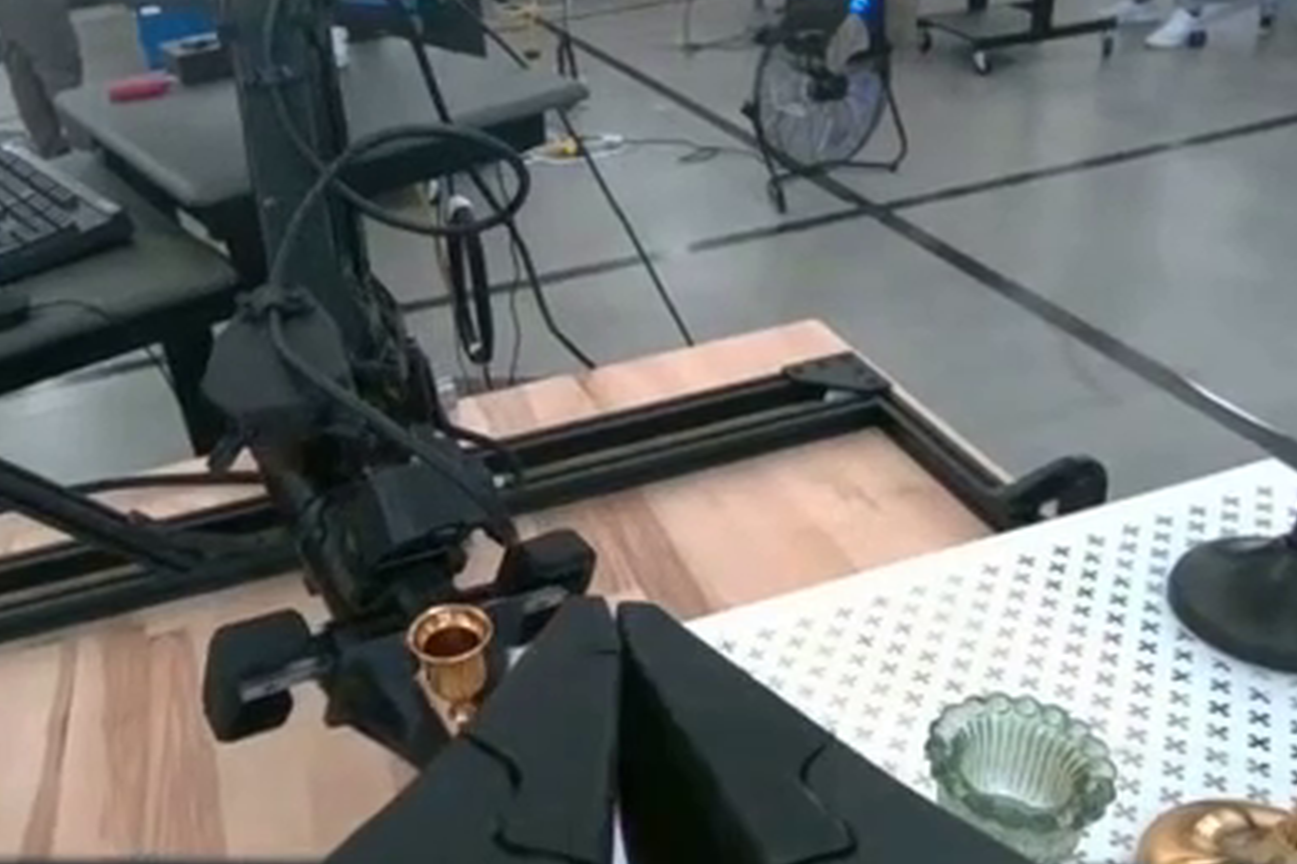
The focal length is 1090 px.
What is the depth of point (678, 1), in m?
5.296
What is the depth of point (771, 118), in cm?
369.9
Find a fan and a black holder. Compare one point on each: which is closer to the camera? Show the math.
Fan: at (825, 98), depth ~ 359.1 cm
Black holder: at (1268, 598), depth ~ 37.4 cm
Compare the depths: 37.4 < 359.1
Closer: black holder
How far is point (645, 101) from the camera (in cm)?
444.7
